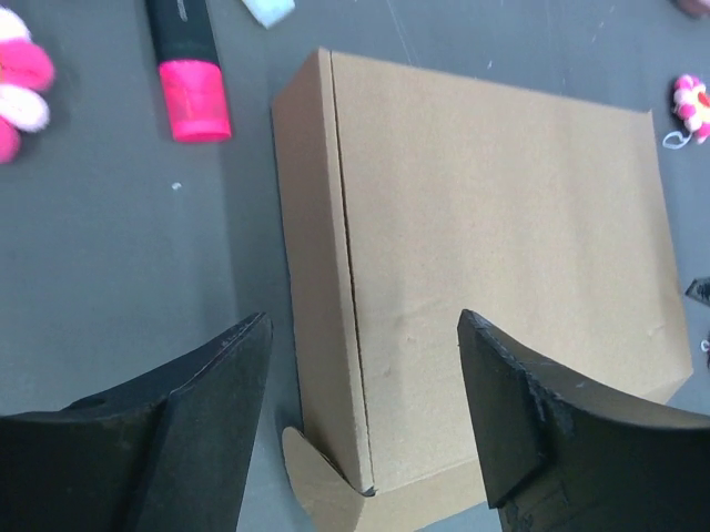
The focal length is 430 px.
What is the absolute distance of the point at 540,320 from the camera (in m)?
0.224

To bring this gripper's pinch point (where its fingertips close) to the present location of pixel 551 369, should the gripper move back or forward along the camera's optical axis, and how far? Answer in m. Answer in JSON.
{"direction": "back", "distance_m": 0.056}

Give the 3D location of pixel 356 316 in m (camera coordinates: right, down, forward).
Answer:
(-0.002, 0.020, 0.174)

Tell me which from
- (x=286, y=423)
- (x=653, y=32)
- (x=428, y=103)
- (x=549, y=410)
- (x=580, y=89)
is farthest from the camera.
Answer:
(x=653, y=32)

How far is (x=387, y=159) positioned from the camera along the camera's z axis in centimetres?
18.5

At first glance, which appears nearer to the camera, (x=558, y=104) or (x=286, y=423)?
(x=286, y=423)

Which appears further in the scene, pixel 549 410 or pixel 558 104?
pixel 558 104

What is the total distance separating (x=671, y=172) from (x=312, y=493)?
18.02 inches

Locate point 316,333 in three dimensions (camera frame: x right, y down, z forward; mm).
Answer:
(-20, 30, 195)

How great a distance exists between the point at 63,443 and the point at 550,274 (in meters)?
0.227

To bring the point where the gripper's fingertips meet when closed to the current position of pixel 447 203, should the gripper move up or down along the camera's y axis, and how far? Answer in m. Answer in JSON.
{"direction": "up", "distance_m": 0.048}

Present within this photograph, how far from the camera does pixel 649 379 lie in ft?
0.872

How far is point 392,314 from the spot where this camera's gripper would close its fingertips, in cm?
3.5

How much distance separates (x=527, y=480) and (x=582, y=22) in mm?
417

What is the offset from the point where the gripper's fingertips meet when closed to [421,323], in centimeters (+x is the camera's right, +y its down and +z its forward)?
(2.5, 0.5, 3.9)

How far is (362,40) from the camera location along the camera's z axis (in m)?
0.257

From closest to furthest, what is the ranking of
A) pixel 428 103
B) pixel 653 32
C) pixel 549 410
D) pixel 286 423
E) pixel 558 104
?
pixel 549 410
pixel 428 103
pixel 286 423
pixel 558 104
pixel 653 32

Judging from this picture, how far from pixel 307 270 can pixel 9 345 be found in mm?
120

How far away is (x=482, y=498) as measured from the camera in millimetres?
249

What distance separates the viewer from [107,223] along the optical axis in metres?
0.185

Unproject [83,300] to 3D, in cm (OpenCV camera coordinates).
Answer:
(-11.6, 1.4, 17.9)

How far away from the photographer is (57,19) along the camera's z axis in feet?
0.592

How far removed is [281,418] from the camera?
0.717ft

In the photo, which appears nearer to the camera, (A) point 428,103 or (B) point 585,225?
(A) point 428,103

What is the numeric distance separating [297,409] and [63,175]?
15.1cm

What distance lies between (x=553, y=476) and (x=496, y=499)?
0.039m

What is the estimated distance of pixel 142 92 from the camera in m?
0.195
